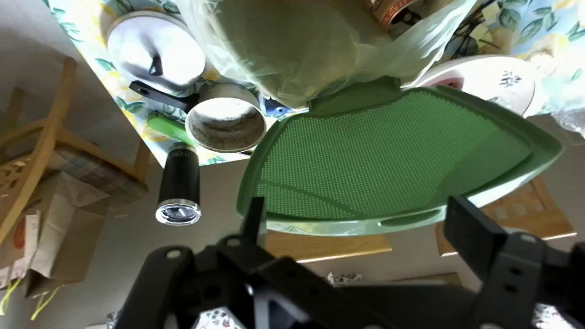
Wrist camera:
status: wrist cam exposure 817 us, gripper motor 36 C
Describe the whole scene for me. The view is of a cluttered table with a floral cloth, holding a pot, a round lid, a dark cylinder, a plastic bag and a dish. A large green board with a textured surface fills the middle, with black gripper parts along the bottom edge. Wooden chairs and a cardboard box are visible around the table.
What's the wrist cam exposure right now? 817 us
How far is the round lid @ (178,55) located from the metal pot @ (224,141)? 24.0 cm
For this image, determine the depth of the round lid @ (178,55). 57.9 cm
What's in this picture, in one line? A black gripper in front of a green, textured, fan-shaped board, with a small pot, a lid and other items on a patterned tablecloth behind it.
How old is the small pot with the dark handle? Can't tell from a photo.
